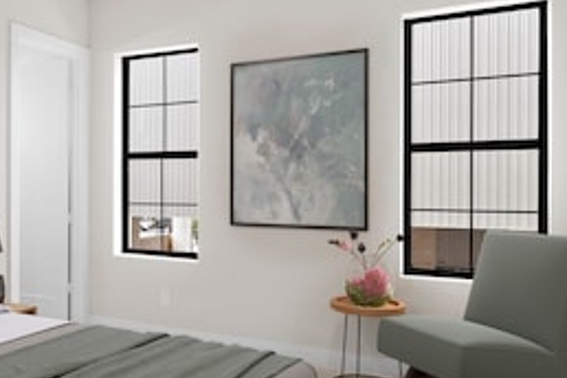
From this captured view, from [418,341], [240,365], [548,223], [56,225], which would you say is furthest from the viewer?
[56,225]

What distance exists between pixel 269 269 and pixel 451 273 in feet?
3.95

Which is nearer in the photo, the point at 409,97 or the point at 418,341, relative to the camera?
the point at 418,341

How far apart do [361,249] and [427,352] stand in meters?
1.05

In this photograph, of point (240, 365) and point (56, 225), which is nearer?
point (240, 365)

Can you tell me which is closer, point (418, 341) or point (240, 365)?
point (240, 365)

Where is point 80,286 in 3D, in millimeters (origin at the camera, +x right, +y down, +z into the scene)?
(-1741, 837, 5108)

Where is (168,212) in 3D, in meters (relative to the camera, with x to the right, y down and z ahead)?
(-0.97, 0.19, 5.09)

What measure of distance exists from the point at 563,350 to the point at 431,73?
192 centimetres

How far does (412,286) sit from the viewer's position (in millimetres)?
4318

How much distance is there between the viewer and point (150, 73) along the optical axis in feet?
16.9

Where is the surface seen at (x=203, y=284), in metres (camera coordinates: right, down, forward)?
(-0.65, 0.74, 4.85)

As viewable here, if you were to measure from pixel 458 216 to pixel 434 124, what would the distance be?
24.4 inches

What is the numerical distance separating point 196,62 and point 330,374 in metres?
2.55

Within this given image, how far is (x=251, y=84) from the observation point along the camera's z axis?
466cm

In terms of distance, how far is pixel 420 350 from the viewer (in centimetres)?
342

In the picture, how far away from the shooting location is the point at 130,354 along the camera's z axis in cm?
244

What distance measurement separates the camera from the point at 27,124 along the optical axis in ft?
17.2

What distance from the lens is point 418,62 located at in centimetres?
445

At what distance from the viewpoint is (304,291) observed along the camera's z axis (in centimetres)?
457

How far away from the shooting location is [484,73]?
4346mm

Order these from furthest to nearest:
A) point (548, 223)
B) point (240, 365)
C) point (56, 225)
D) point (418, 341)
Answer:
1. point (56, 225)
2. point (548, 223)
3. point (418, 341)
4. point (240, 365)

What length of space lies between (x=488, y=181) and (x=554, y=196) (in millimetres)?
379
